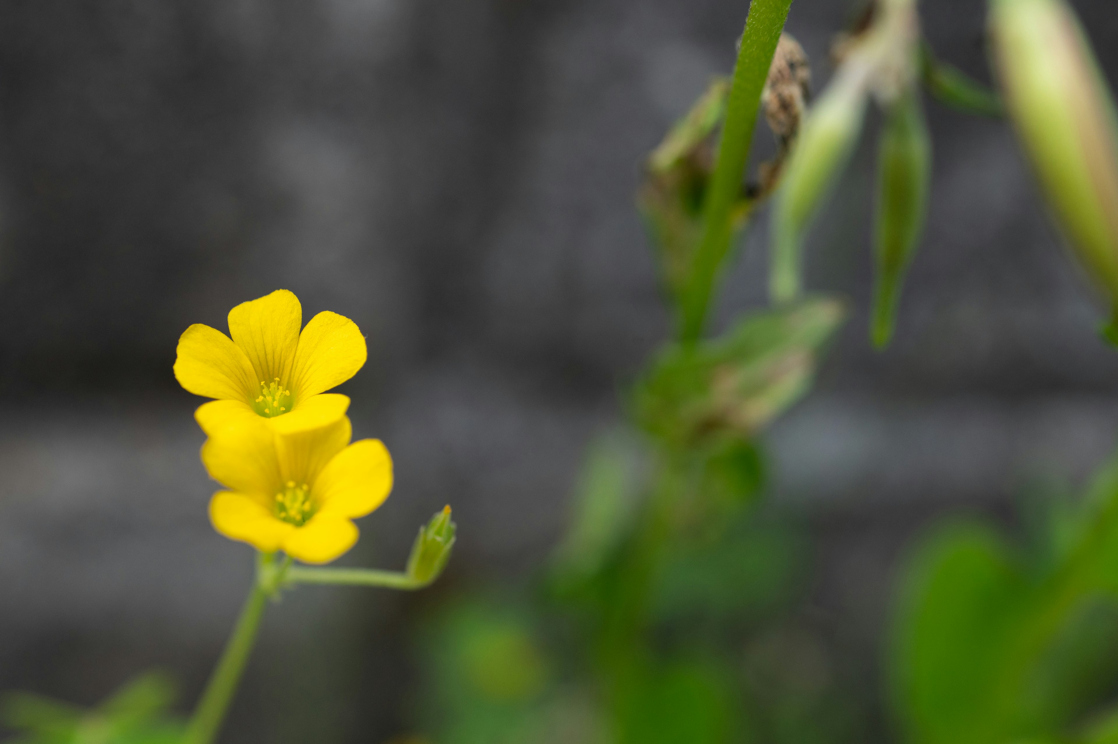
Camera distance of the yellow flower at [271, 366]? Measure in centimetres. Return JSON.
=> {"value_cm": 6.1}
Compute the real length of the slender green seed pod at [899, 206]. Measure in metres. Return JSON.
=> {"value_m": 0.018}
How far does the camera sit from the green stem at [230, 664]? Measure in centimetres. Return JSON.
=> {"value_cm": 6.6}
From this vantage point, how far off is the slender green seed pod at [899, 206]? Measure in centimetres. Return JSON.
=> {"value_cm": 7.6}
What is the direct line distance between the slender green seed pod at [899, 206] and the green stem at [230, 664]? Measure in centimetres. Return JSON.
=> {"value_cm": 5.4}
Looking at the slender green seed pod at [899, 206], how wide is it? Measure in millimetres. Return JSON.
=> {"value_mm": 3}
